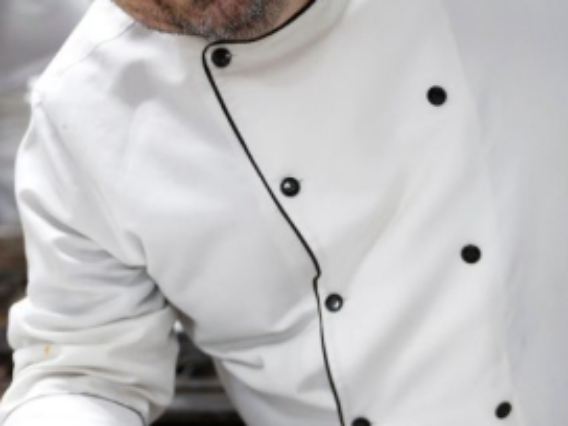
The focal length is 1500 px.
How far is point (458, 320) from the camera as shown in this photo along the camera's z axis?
5.81ft

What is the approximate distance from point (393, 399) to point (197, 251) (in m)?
0.30

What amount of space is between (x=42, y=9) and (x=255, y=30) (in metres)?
2.95

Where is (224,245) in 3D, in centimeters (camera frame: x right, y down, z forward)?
(-7, 4, 180)

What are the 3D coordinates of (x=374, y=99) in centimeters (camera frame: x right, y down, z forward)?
(11, -13, 178)

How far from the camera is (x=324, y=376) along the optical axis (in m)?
1.83

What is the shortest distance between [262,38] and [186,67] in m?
0.10

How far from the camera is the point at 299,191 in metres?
1.77

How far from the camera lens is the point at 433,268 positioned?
5.82ft

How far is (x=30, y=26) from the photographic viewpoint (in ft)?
15.0

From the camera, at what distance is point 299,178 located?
177cm

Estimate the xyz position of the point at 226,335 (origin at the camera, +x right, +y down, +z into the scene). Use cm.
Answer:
(-7, 15, 188)

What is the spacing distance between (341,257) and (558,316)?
270 millimetres

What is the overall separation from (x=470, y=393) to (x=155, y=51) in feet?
1.83

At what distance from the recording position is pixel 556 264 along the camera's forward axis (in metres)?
1.80

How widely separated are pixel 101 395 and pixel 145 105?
35cm

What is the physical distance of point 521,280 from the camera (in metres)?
1.78

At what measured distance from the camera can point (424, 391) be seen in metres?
1.79
